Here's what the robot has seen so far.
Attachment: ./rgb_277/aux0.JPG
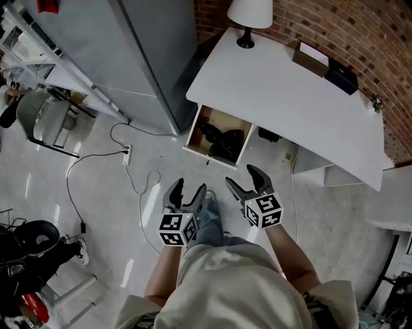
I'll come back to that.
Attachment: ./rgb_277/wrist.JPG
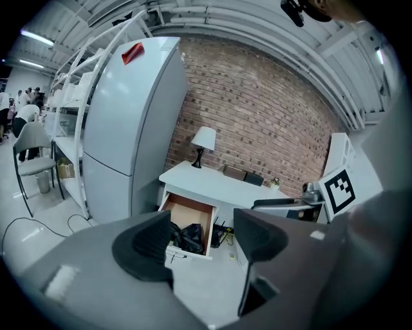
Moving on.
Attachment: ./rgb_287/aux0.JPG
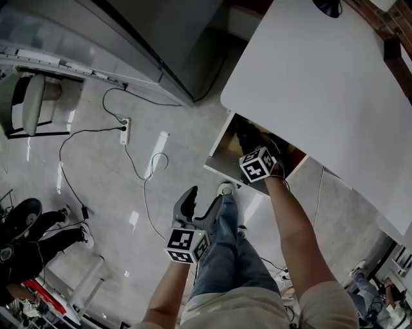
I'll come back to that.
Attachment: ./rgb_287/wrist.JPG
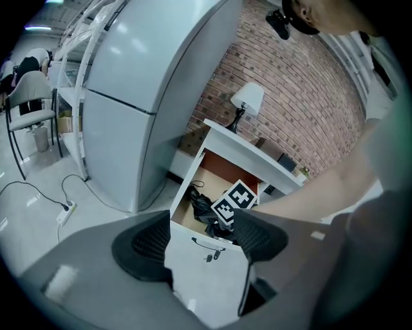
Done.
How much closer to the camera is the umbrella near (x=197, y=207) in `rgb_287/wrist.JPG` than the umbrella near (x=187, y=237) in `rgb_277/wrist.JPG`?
7.1 cm
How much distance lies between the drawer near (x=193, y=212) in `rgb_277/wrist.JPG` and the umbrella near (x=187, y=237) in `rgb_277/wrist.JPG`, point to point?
approx. 20.0 cm
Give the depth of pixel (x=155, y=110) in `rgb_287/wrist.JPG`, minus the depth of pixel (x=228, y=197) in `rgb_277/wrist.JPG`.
-20.6 cm
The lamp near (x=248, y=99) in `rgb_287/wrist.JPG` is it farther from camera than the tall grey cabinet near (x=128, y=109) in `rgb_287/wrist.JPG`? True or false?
true
